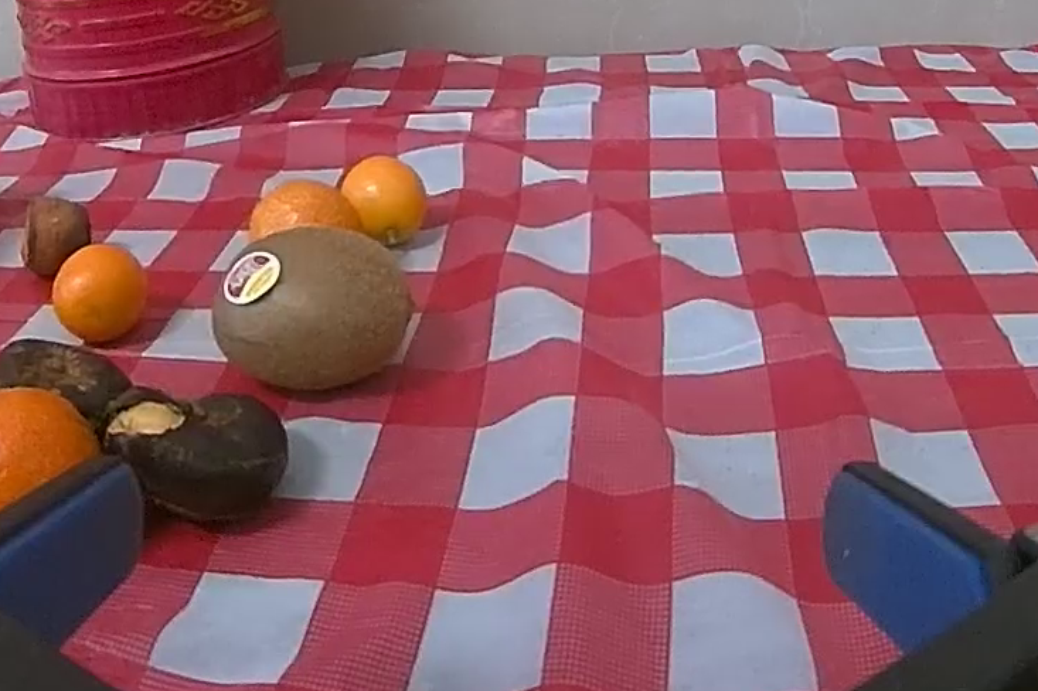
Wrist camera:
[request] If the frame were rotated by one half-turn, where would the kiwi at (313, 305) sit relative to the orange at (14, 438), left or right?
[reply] left
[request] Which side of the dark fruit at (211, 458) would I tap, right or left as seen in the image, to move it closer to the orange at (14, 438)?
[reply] right
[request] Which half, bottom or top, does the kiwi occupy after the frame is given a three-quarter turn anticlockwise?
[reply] top
